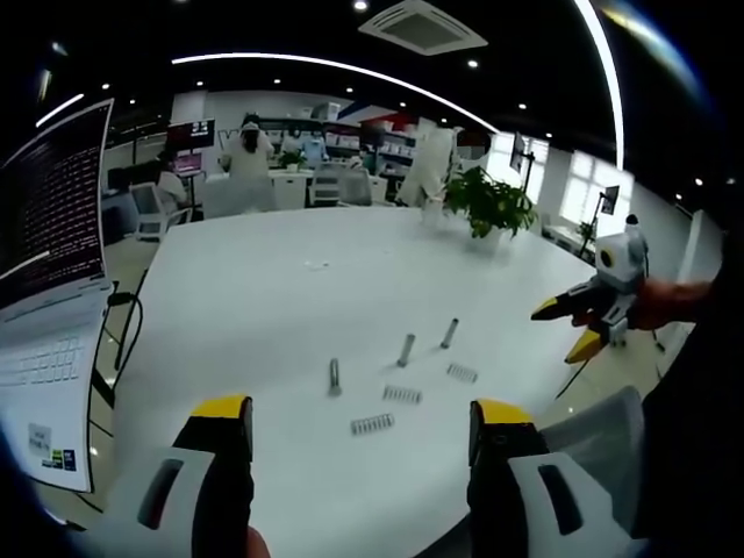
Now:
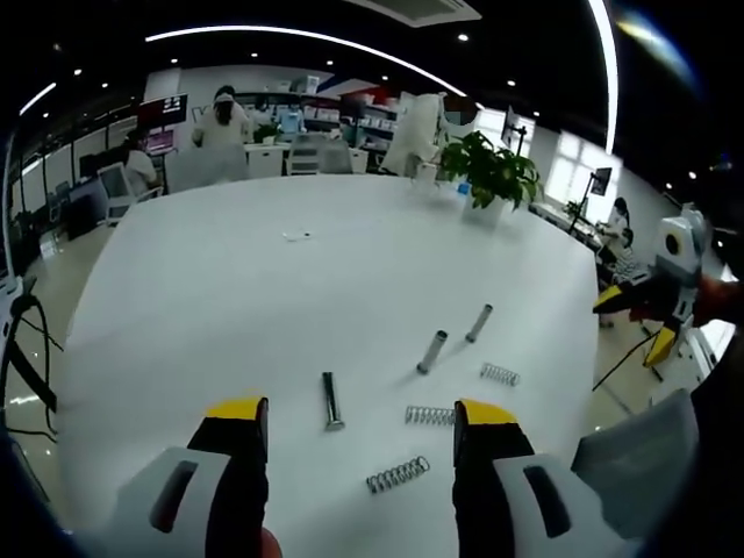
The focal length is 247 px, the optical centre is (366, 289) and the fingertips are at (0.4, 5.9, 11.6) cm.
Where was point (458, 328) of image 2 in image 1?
[435, 337]
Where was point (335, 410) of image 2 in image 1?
[337, 381]
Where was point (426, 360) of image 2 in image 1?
[403, 357]
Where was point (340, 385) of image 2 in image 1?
[342, 367]
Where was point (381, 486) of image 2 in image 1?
[361, 431]
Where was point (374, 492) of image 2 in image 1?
[355, 433]
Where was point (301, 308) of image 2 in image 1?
[318, 319]
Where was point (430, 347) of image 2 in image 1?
[404, 346]
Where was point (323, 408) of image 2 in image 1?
[328, 381]
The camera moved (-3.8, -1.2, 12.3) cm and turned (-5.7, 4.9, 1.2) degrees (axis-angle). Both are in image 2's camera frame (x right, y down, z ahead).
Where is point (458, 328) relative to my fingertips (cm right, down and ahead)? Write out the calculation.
In image 1: (435, 337)
Lens distortion: small
Without the rotation = (435, 337) rotated by (5.7, -4.9, -1.2) degrees = (413, 310)
Disparity in x = 413 - 458 = -45 px
Pixels from centre = 413 - 366 = 47 px
Depth = (focal length * move right - pixels from centre * move ahead) / disparity = (247 * (-3.8) - 47 * 12.3) / (-45) = (-938.6 - 578.1) / (-45) = -1516.7 / (-45) = 33.7 cm
Right of the camera ≈ 13.5 cm
Down from the camera ≈ 5.6 cm
From the fingertips = (right, down, depth) - fingertips = (13.5, 5.6, 33.7) - (0.4, 5.9, 11.6) = (13.1, -0.3, 22.1) cm
Between the fingers? no
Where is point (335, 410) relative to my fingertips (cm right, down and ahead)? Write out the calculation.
In image 1: (337, 381)
Lens distortion: too large to triangulate
Depth ≈ 19.6 cm
Right of the camera ≈ -2.7 cm
Down from the camera ≈ 10.6 cm
From the fingertips = (right, down, depth) - fingertips = (-2.7, 10.6, 19.6) - (0.4, 5.9, 11.6) = (-3.1, 4.7, 8.0) cm
Between the fingers? no
